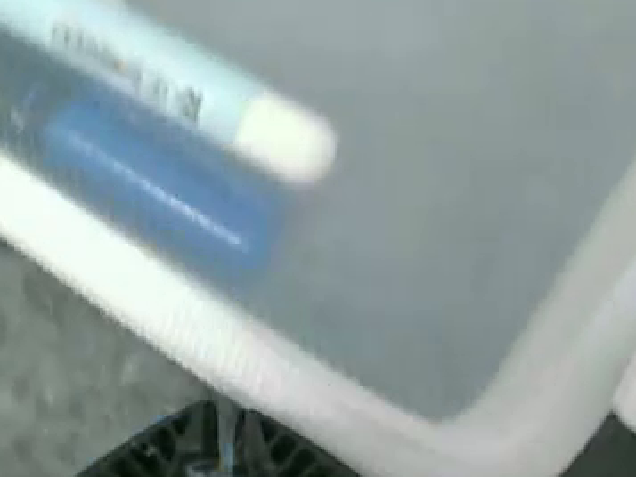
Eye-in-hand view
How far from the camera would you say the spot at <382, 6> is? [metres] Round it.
Roughly 0.16 m
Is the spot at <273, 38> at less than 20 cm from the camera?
Yes
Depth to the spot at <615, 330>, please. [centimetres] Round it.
Roughly 14 cm
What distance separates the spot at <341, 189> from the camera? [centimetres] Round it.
Roughly 15 cm
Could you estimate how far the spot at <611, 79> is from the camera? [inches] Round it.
Roughly 6 in
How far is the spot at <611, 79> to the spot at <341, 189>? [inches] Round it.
Roughly 2 in
